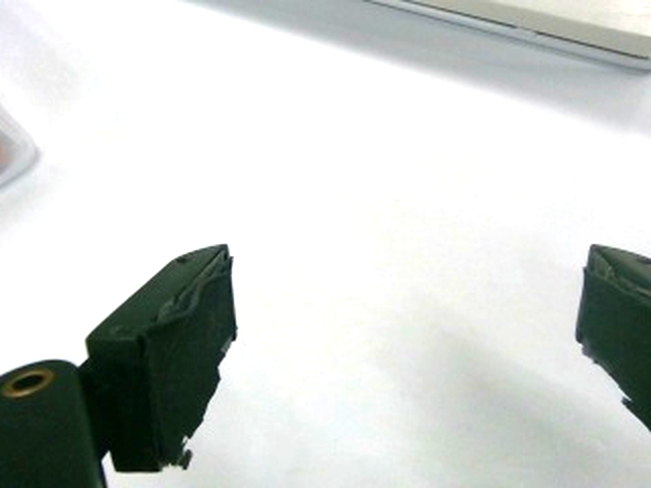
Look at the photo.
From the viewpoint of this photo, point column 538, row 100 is 18.5 cm away.
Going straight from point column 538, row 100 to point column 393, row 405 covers 14.2 cm.
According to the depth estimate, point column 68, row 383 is 6.5 cm from the camera.
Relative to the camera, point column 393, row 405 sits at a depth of 13.7 cm.
